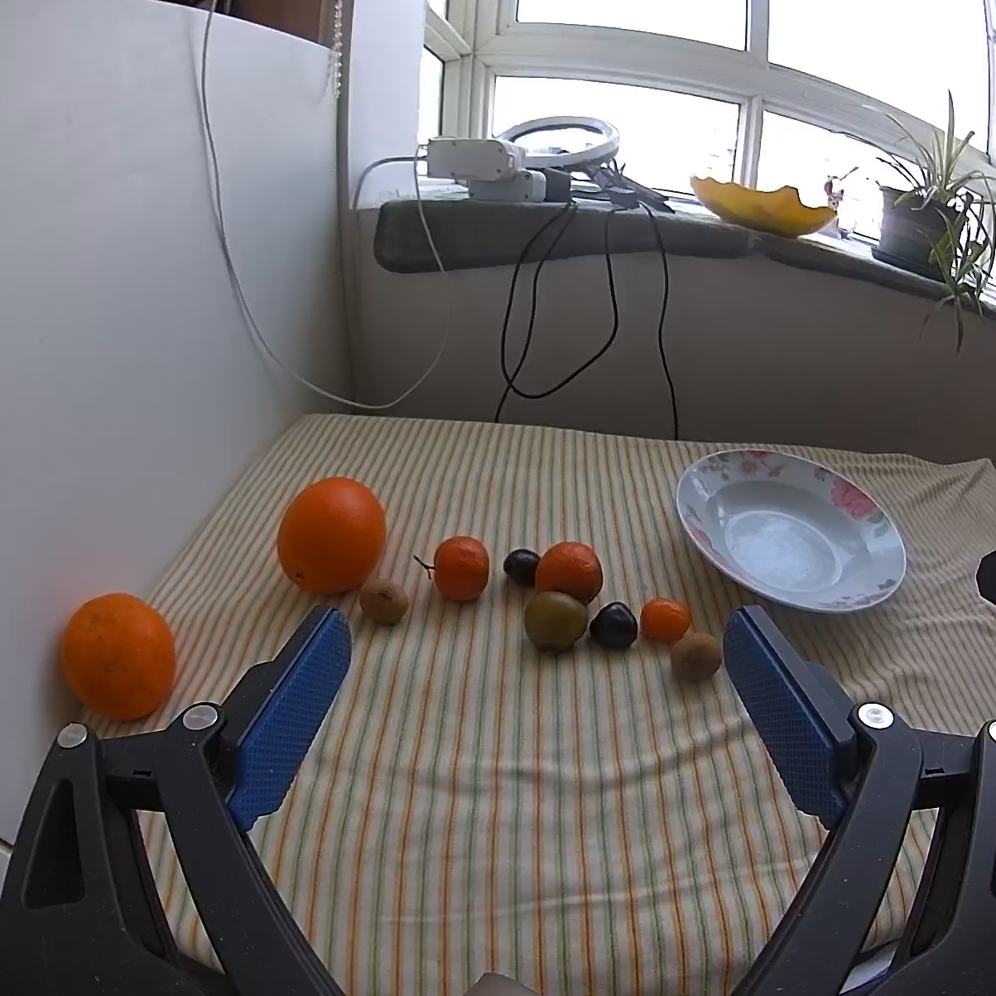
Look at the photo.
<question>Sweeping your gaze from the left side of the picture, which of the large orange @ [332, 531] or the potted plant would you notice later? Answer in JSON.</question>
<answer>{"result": "the potted plant"}</answer>
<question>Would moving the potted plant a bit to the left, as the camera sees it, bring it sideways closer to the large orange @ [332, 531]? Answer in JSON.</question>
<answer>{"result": "yes"}</answer>
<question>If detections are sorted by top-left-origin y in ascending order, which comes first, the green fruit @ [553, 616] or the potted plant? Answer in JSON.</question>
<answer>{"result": "the potted plant"}</answer>
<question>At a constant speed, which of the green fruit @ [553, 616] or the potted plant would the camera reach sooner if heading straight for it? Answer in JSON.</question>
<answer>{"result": "the green fruit"}</answer>
